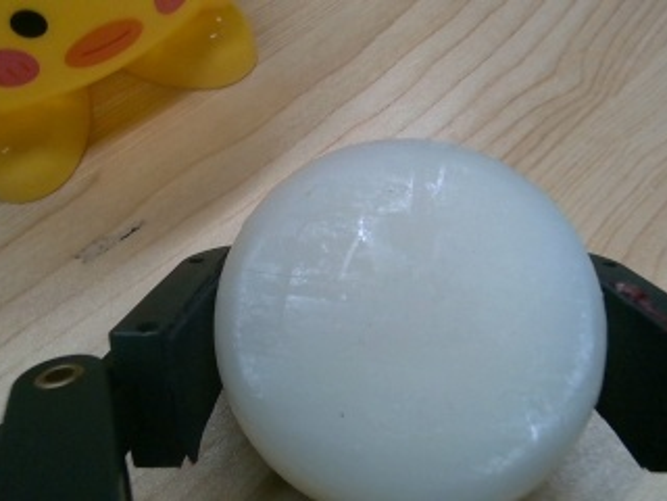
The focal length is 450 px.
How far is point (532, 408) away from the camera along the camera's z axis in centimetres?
6.3

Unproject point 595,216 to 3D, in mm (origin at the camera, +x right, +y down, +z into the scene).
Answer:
(71, -9, 119)

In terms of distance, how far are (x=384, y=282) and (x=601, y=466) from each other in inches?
2.74

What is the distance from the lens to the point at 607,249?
0.12 m

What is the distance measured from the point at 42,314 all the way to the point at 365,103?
103 millimetres

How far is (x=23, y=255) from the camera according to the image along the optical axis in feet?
0.38

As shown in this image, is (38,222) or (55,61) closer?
(55,61)

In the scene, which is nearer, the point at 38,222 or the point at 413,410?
the point at 413,410

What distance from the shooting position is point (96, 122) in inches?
5.28

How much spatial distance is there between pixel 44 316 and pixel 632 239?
0.491 ft

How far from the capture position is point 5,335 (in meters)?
0.11

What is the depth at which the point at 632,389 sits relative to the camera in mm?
70

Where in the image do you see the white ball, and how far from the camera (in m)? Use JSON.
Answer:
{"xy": [407, 318], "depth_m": 0.067}

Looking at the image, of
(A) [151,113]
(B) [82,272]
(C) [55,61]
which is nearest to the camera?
(C) [55,61]

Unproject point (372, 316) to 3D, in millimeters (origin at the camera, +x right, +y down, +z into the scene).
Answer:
(6, 10, 68)

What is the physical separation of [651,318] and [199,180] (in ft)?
0.35

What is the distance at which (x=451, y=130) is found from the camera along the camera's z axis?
0.431ft

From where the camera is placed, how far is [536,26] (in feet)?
0.49
